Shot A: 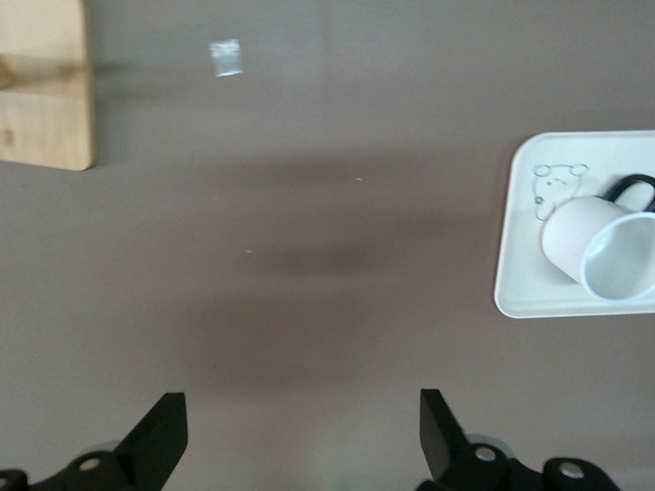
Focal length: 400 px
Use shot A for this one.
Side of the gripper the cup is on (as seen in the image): right
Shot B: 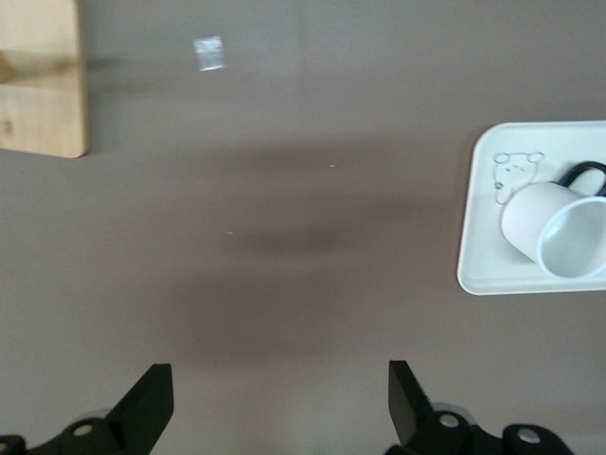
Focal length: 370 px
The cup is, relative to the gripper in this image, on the right.
